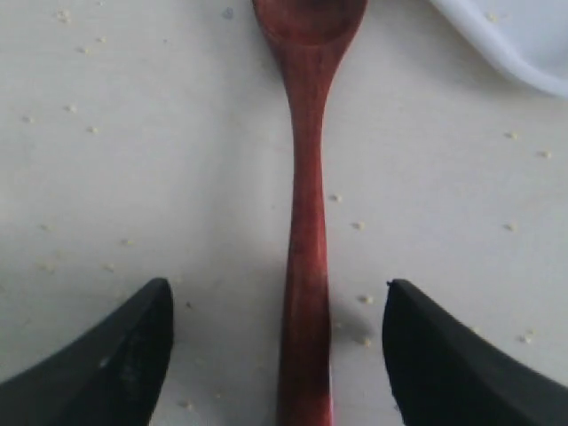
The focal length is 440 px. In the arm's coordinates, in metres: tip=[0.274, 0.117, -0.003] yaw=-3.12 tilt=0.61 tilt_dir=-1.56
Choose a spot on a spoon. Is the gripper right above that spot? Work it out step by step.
Spoon: pixel (308, 33)
Going straight down, the gripper lands at: (279, 310)
Offset right in the picture ≈ 0.008 m
Offset up in the picture ≈ 0.090 m
Picture right, in the arm's axes = (cos(yaw), sin(yaw)) = (cos(-3.12), sin(-3.12)) = (-1.000, -0.022)
Picture up, in the arm's axes = (-sin(yaw), cos(yaw)) = (0.022, -1.000)
Move = offset right × picture right + offset up × picture up = 0.008 × (-1.000, -0.022) + 0.090 × (0.022, -1.000) = (-0.006, -0.090) m
New position = tip + move = (0.274, 0.117) + (-0.006, -0.090) = (0.268, 0.027) m
Length of the move = √((-0.006)² + (-0.090)²) = 0.090 m
Lined up (within 0.02 m)? 0.090 ≥ 0.02, so no
